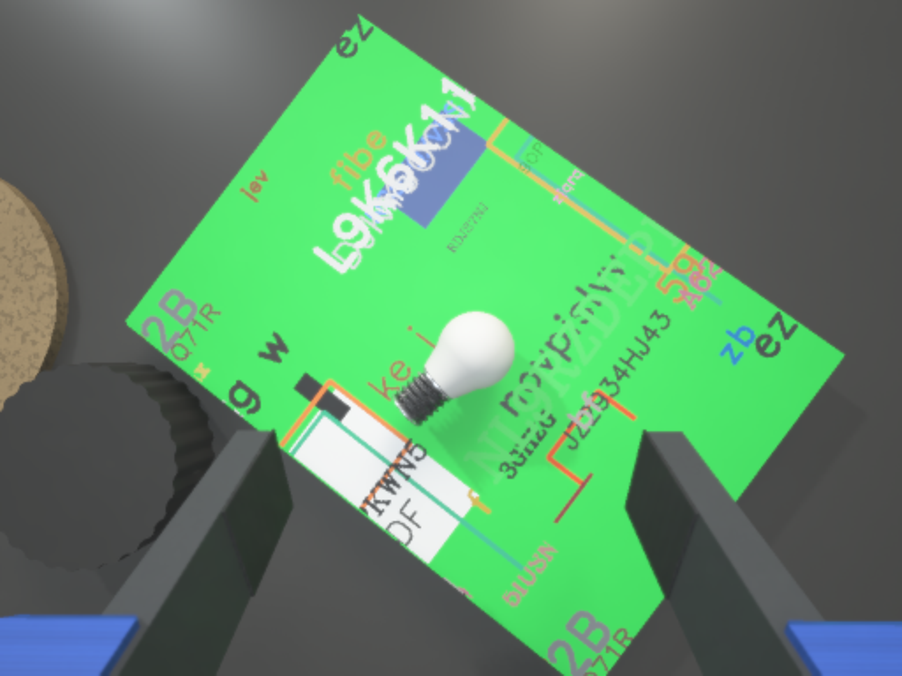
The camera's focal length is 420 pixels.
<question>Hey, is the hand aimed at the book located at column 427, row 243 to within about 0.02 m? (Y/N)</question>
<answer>N.</answer>
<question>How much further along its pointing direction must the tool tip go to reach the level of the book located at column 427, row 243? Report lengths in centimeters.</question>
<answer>About 5.6 cm.</answer>
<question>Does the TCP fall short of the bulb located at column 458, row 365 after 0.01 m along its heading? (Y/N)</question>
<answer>Y.</answer>
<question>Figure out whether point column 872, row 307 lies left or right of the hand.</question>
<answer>Right.</answer>
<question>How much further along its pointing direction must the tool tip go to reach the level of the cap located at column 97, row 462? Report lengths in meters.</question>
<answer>About 0.023 m.</answer>
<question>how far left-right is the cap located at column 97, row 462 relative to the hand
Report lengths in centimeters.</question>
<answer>Left: 10.6 cm.</answer>
